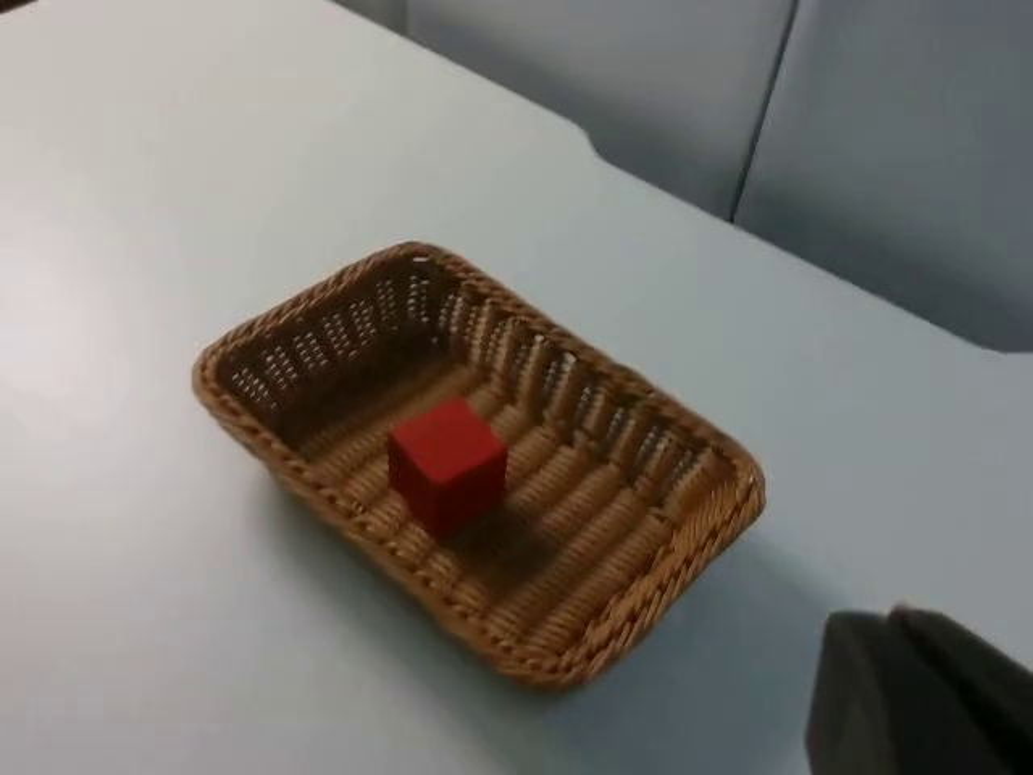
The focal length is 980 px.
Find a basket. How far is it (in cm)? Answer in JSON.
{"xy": [735, 486], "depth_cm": 51.9}
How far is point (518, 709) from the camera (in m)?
0.503
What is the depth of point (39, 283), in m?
0.666
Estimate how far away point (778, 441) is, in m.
0.637
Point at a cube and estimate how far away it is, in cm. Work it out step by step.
Pixel: (447, 465)
Edge pixels: (419, 415), (477, 517)
Size in pixels = sqrt((477 - 419)^2 + (517 - 415)^2) = 117 px
Physical size ≈ 6.8 cm
Depth = focal length * physical size / size in pixels = 980 * 6.8 / 117 = 57.0 cm
